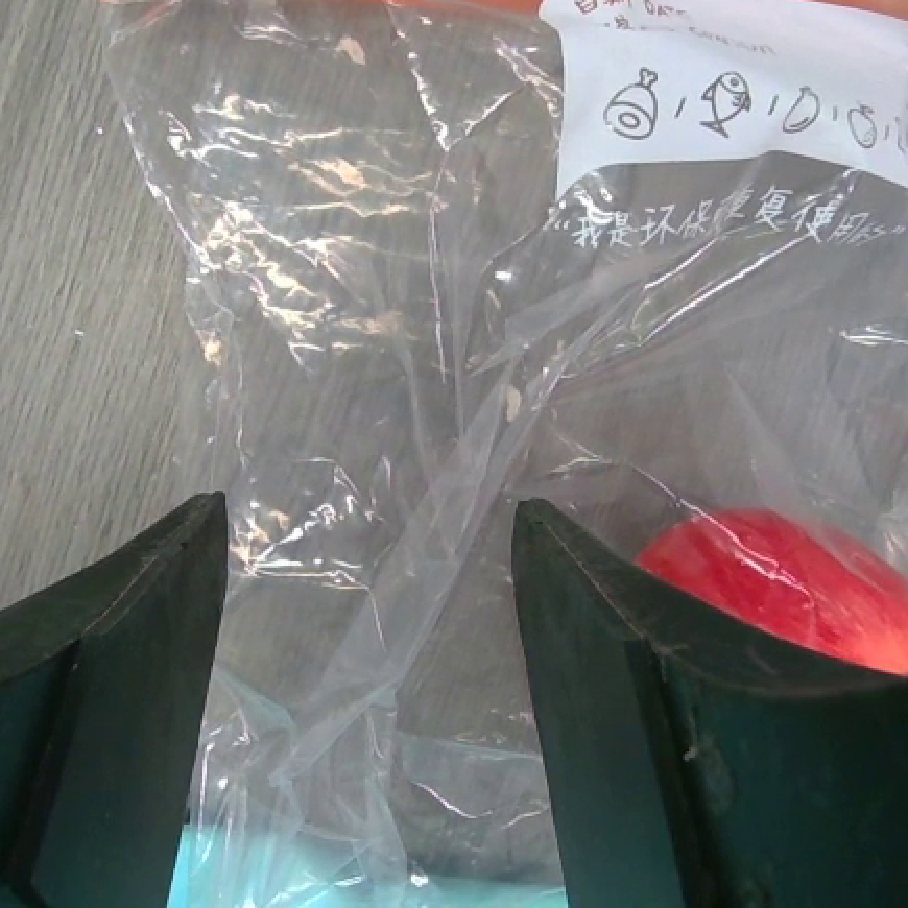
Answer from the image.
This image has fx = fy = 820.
Scanning this image right to left, as in Arabic, would you reach the red fake fruit @ [823, 593] after or before the centre? Answer: Before.
With sorted(objs, key=lambda o: -o.x), would the red fake fruit @ [823, 593] appear after or before a detection at the image's centre column? Answer: Before.
